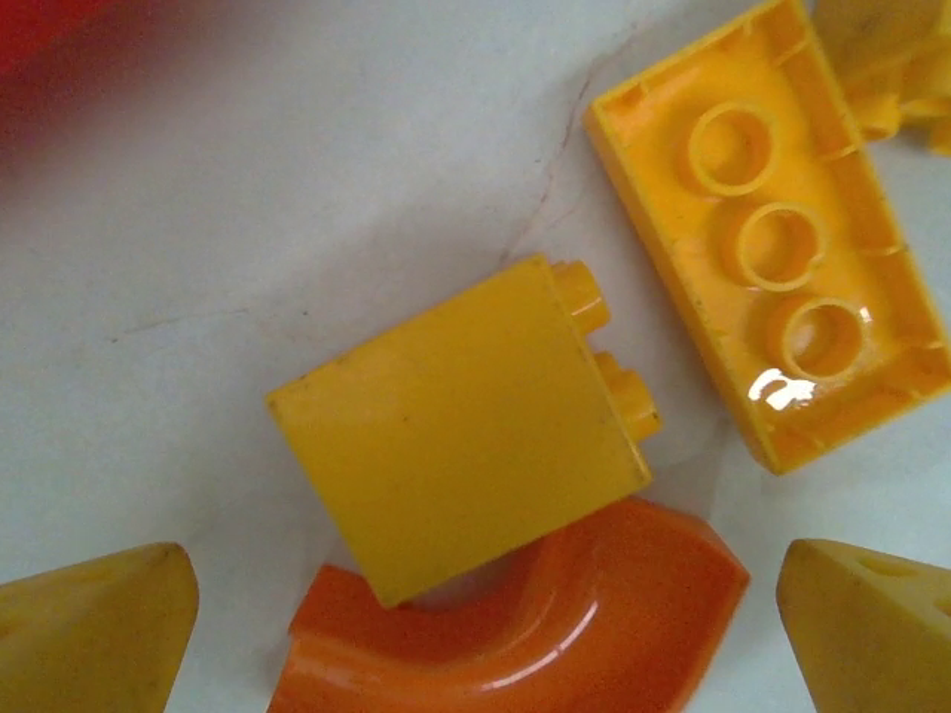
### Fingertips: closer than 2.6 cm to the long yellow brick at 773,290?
no

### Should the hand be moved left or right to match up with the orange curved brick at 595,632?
Right, I think.

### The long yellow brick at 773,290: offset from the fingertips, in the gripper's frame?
The gripper should go 42 mm to the right, 43 mm up and 13 mm forward.

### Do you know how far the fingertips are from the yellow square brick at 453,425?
I'd put it at 35 mm.

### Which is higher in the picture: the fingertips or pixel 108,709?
In the picture, the fingertips appear higher than pixel 108,709.

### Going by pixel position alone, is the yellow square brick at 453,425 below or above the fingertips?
The yellow square brick at 453,425 appears above the fingertips in the camera image.

